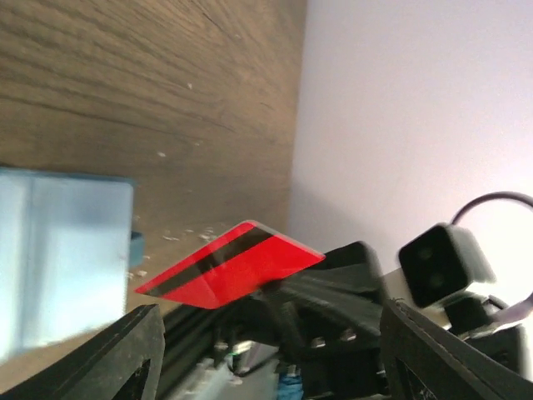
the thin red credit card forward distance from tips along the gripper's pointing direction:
5.2 centimetres.
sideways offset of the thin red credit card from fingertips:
Left 0.9 centimetres.
